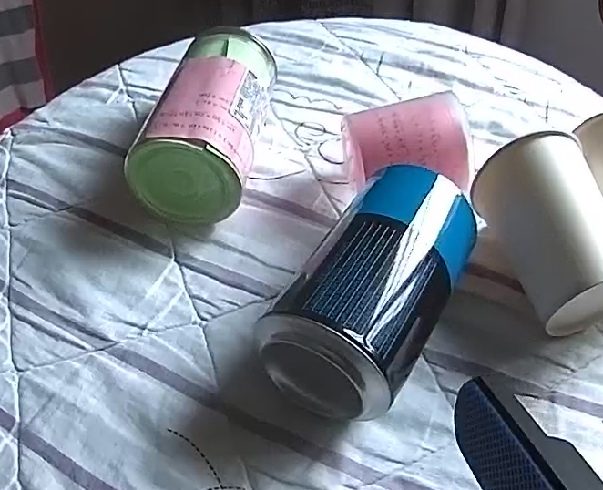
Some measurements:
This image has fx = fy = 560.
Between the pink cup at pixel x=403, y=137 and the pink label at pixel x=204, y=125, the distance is 107 millimetres.
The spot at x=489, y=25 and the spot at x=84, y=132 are 729 millimetres apart.
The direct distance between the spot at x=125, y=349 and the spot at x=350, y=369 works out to 114 millimetres.
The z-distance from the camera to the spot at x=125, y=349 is 256 millimetres.
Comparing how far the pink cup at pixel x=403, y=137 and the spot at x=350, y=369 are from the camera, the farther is the pink cup at pixel x=403, y=137.
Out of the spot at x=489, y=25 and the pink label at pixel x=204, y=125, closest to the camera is the pink label at pixel x=204, y=125.
